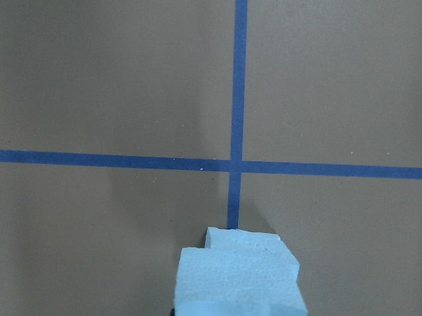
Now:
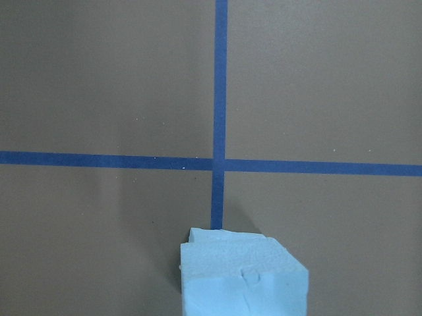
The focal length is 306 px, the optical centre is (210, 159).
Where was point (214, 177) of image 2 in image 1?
[231, 178]
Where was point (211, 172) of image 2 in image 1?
[228, 173]
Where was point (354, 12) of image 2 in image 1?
[378, 11]
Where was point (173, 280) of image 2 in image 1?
hidden
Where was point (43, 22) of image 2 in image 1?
[66, 25]
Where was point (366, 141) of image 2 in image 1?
[385, 143]
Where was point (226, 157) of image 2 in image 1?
[243, 159]
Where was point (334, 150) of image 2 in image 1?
[352, 152]
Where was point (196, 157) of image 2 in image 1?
[214, 159]
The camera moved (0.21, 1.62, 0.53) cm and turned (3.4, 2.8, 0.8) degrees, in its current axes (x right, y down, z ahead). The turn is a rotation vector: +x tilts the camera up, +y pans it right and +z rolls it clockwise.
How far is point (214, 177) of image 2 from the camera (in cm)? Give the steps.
Same point in image 1: (231, 178)
Lens distortion: small
Without the rotation = (231, 178) rotated by (-3.4, -2.8, -0.8) degrees = (216, 196)
Parallax in y = 196 − 177 = 19 px
Pixels from centre = 196 − 159 = 37 px
Depth = (focal length × move down − pixels from centre × move ahead) / parallax = (306 × 1.62 − 37 × 0.53) / 19 = (495.72 − 19.61) / 19 = 476.11 / 19 = 25.1 cm
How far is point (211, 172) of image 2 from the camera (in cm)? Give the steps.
Same point in image 1: (228, 173)
Lens distortion: small
Without the rotation = (228, 173) rotated by (-3.4, -2.8, -0.8) degrees = (213, 191)
Parallax in y = 191 − 172 = 19 px
Pixels from centre = 191 − 159 = 32 px
Depth = (focal length × move down − pixels from centre × move ahead) / parallax = (306 × 1.62 − 32 × 0.53) / 19 = (495.72 − 16.96) / 19 = 478.76 / 19 = 25.2 cm
